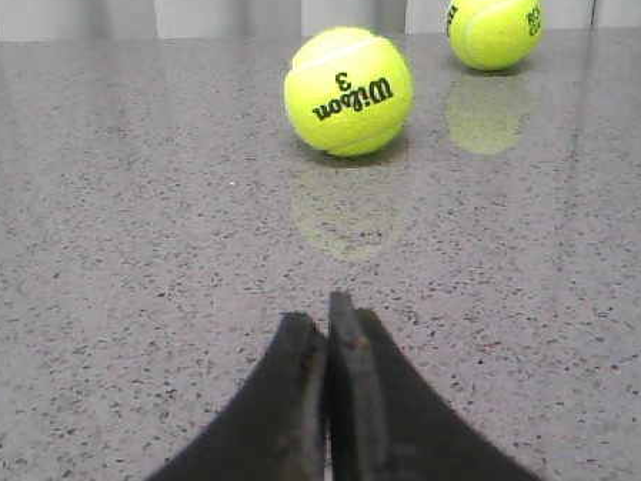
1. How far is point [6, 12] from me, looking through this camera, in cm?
The depth is 65.8 cm.
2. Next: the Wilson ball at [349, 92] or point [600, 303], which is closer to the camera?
Point [600, 303] is the nearer one.
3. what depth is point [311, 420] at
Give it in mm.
Estimated at 88 mm.
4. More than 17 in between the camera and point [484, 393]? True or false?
false
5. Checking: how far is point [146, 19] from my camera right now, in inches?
Somewhere near 25.9 in.
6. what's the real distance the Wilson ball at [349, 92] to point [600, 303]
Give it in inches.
It's about 6.4 in.
